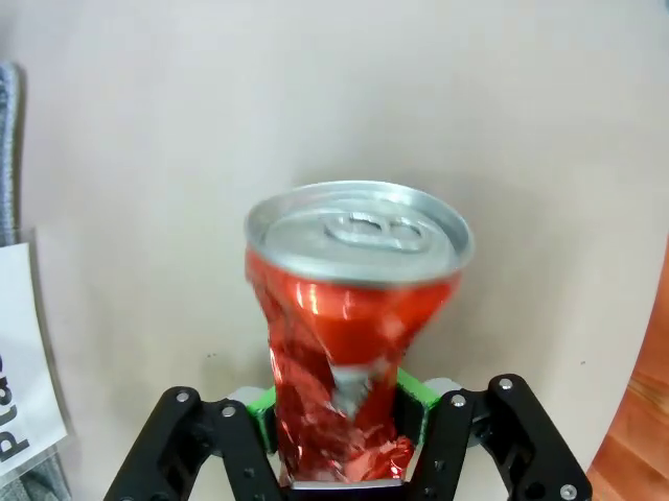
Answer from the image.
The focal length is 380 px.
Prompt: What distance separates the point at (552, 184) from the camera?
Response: 13.9 centimeters.

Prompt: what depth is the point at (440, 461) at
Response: Approximately 7.6 centimeters.

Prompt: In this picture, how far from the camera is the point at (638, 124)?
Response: Somewhere near 13.2 centimeters.

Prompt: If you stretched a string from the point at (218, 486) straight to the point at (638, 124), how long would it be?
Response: Around 27.9 centimeters.

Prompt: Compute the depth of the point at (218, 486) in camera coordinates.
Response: 16.8 centimeters.

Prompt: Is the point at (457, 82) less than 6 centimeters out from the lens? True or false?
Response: false

